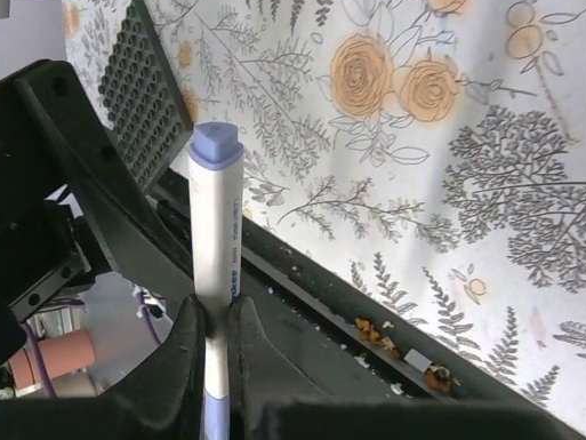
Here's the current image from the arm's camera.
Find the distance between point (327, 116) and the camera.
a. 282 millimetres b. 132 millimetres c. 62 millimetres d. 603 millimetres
a. 282 millimetres
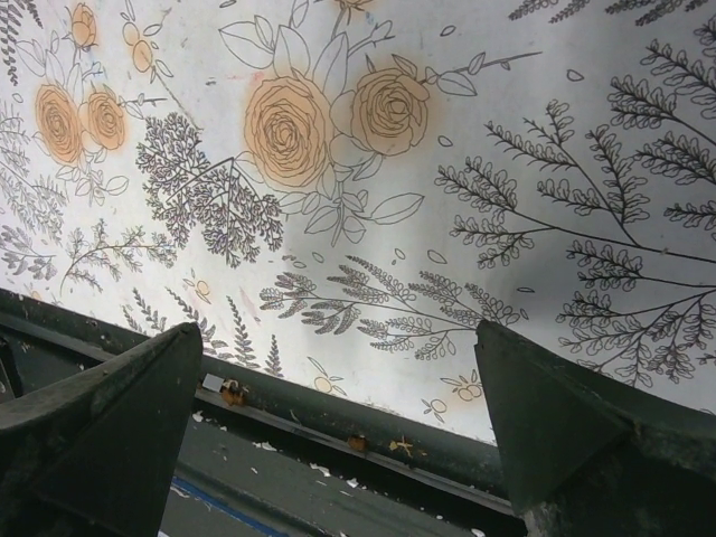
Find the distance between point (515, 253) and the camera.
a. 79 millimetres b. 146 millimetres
b. 146 millimetres
